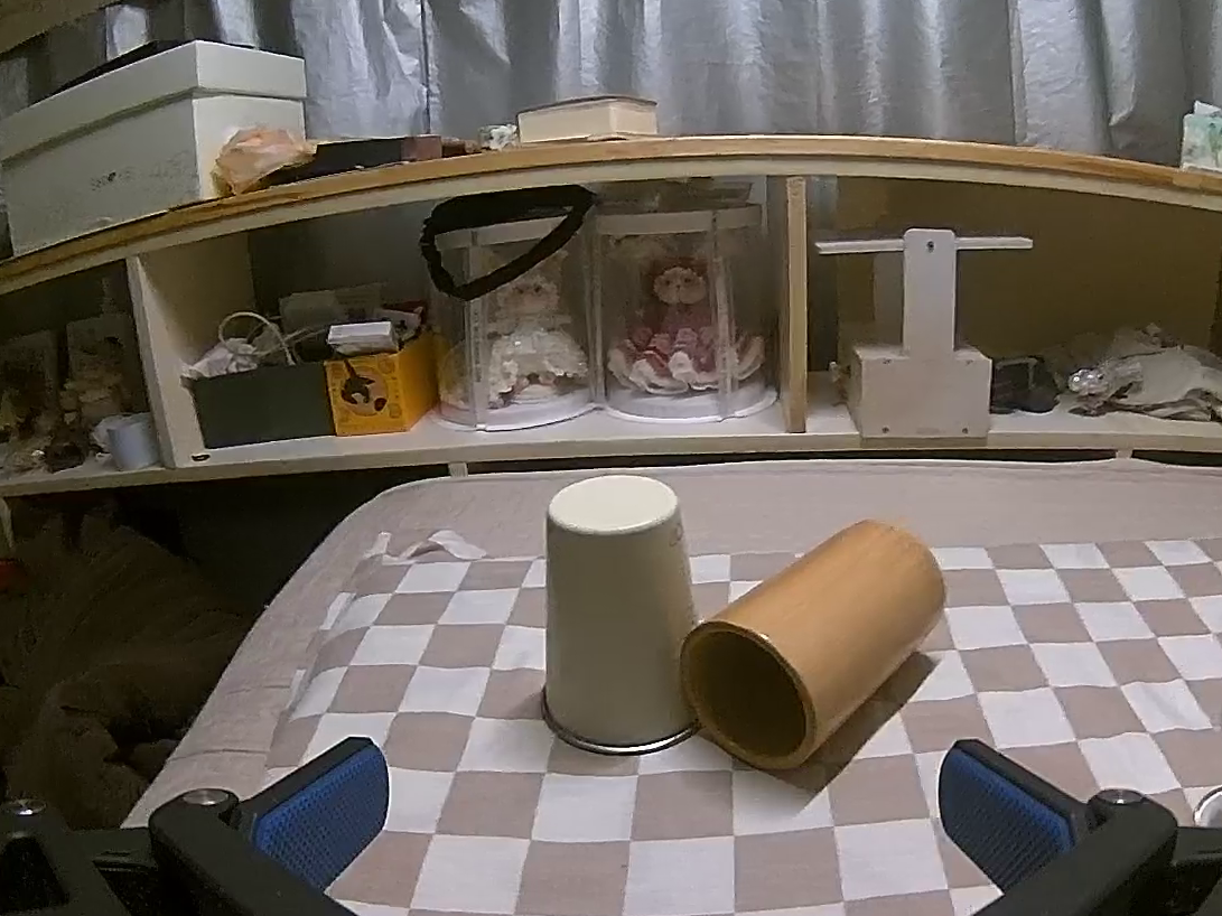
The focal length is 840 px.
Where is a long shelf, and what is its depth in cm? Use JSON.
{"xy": [665, 156], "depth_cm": 69.8}
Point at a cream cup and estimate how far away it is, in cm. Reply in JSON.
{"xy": [618, 617], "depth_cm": 35.3}
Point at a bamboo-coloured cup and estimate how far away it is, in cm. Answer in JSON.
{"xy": [812, 646], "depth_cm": 33.4}
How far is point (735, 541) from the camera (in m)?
0.627
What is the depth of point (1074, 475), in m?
0.733
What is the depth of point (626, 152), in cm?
70.0
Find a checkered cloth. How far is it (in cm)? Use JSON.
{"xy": [618, 863], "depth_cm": 31.4}
